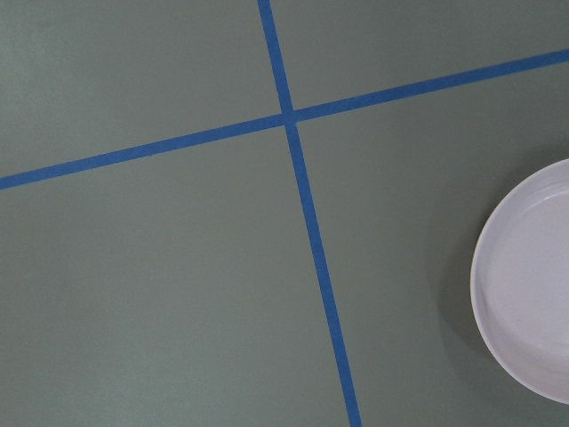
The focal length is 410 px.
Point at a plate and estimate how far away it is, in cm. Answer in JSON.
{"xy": [533, 302], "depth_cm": 34.2}
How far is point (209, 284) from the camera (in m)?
0.35
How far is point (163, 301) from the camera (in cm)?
35.6
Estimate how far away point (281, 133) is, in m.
0.35
